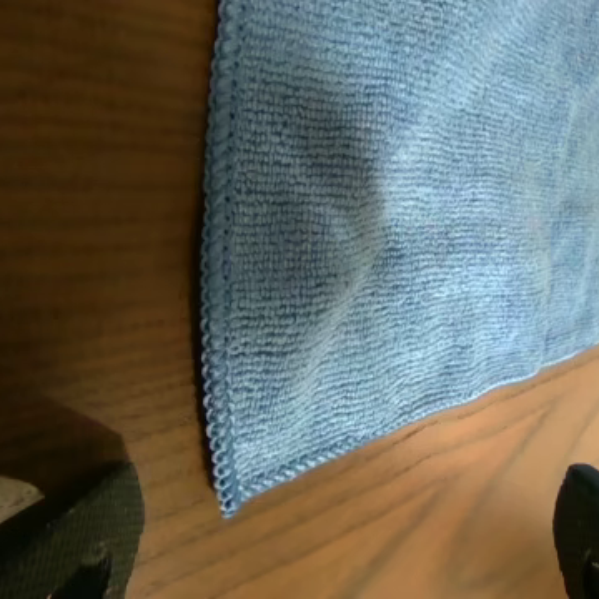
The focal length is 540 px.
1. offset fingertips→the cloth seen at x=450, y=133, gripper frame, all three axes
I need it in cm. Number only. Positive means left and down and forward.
[-3.0, -4.8, 8.3]
